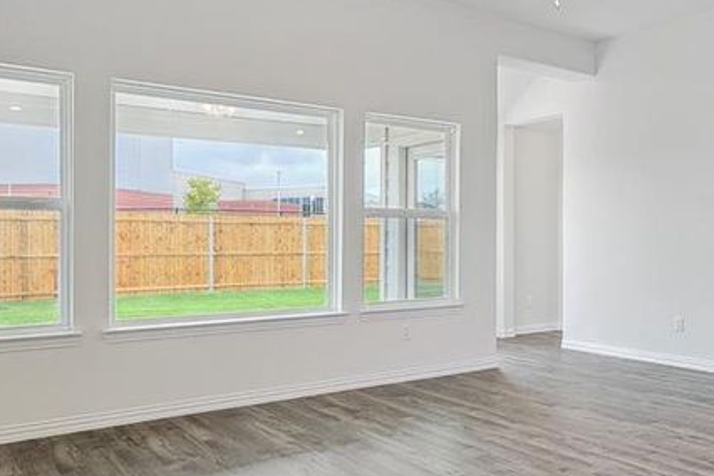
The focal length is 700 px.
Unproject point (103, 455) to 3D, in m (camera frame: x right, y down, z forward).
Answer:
(-1.25, 1.12, 3.99)

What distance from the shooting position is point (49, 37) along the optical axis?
4.43m

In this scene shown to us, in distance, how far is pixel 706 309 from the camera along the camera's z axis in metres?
5.46

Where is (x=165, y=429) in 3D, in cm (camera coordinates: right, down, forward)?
(-107, 113, 444)

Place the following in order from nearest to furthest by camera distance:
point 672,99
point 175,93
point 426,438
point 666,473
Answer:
point 666,473 < point 426,438 < point 175,93 < point 672,99

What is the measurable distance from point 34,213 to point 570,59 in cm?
460

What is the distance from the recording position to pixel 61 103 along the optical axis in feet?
14.8

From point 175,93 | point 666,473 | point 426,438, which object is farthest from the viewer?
point 175,93

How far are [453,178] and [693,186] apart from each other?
2093mm

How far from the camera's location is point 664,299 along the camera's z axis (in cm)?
584

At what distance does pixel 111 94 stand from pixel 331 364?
229 cm

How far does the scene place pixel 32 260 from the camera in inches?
177

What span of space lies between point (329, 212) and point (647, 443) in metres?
2.86

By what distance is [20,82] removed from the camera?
14.6 ft

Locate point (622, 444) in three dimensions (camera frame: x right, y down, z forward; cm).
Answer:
(146, 115, 364)

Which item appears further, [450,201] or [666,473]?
[450,201]

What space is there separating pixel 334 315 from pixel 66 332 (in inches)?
67.2

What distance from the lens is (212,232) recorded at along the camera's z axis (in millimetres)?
5105

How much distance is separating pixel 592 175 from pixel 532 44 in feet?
4.68

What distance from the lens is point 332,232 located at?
544 centimetres

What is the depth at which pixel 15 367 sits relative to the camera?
4.33m

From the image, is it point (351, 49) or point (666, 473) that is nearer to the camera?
point (666, 473)

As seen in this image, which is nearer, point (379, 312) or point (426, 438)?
point (426, 438)
